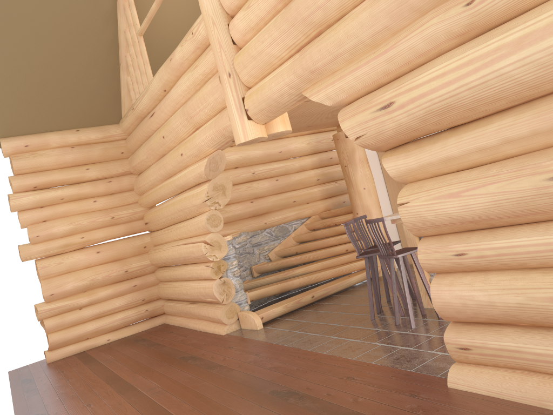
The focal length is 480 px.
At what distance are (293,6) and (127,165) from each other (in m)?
6.67

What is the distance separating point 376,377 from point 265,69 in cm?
338

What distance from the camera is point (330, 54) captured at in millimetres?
4270

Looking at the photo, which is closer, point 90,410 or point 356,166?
point 90,410

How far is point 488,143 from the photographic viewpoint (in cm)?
324

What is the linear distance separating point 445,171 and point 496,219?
574 mm

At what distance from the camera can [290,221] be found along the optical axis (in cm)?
1009

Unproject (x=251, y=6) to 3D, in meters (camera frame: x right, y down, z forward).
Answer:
(-0.27, -2.20, 5.23)

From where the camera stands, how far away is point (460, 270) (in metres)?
3.64

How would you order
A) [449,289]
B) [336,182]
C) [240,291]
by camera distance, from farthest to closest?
[336,182] → [240,291] → [449,289]

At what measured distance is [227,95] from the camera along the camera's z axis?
5.80m

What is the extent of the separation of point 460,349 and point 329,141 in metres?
7.47

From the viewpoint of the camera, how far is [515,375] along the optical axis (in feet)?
11.0

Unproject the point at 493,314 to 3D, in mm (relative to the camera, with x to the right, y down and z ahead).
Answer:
(1536, 753, 3383)

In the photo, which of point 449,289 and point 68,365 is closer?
point 449,289

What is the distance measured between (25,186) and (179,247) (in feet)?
11.1

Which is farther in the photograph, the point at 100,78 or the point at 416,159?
the point at 100,78

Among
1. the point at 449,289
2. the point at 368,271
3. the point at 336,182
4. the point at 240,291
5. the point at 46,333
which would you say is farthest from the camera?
the point at 336,182

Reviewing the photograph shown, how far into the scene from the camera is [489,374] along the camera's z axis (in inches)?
138

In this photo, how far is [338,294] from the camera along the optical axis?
8510 millimetres

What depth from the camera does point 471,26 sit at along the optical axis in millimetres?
3166

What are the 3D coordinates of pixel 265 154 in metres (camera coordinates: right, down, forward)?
(-0.23, -1.09, 9.81)

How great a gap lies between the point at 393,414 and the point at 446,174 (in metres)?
1.84
